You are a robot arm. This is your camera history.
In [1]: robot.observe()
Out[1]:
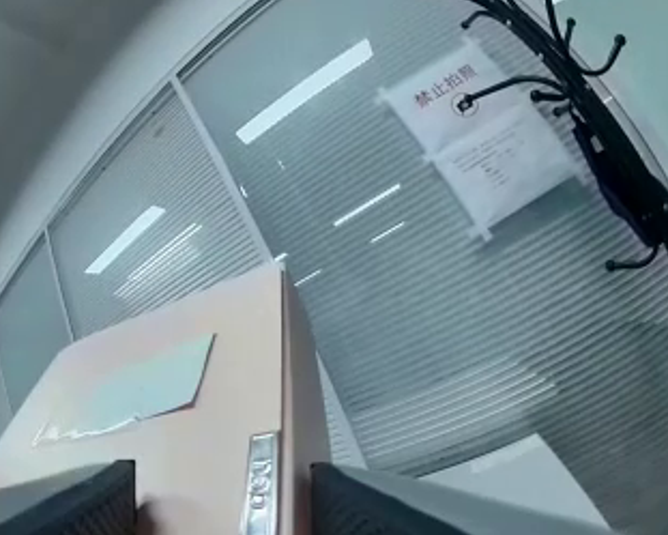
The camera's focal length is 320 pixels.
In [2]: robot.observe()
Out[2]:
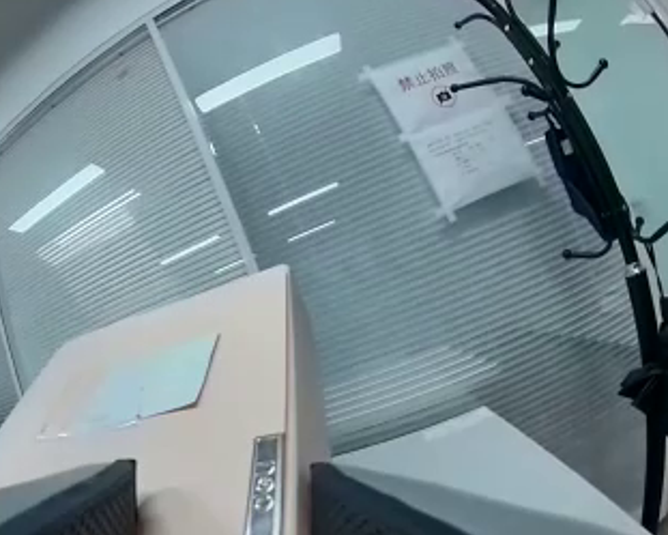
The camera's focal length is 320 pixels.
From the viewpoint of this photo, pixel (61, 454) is 3.7 inches away.
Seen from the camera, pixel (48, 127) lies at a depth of 35.4 inches.
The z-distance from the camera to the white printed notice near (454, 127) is 34.5 inches.
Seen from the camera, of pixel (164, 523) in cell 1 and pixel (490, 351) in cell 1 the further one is pixel (490, 351) in cell 1.
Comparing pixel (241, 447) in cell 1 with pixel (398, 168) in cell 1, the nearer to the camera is pixel (241, 447) in cell 1.
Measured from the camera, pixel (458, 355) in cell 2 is 33.0 inches away.
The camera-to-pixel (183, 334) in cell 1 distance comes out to 5.2 inches.
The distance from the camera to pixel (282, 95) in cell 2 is 35.5 inches.
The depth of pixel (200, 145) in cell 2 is 34.5 inches.
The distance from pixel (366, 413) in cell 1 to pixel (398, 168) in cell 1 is 25.5 inches.
